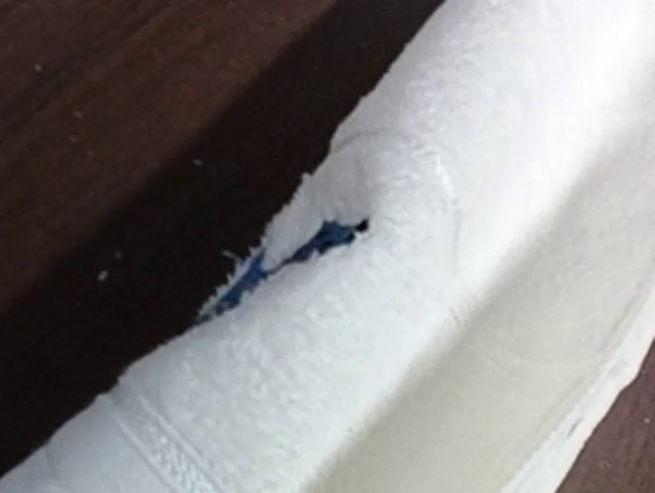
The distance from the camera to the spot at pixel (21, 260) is 5 in.
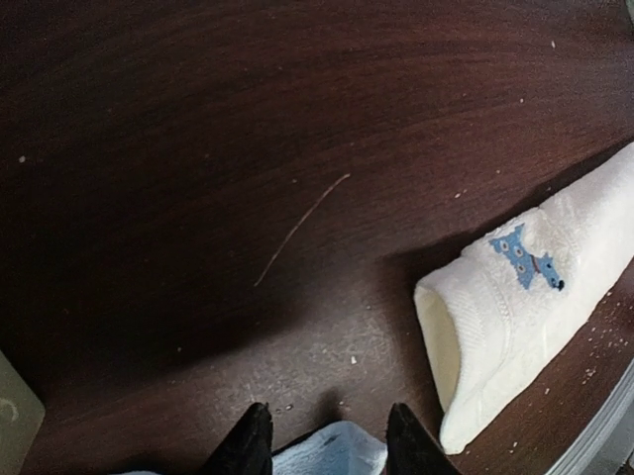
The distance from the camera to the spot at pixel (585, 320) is 8 in.
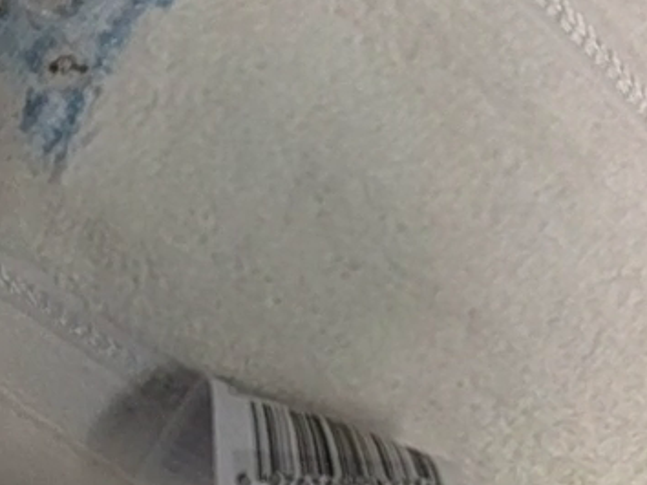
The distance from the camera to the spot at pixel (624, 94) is 3 in.
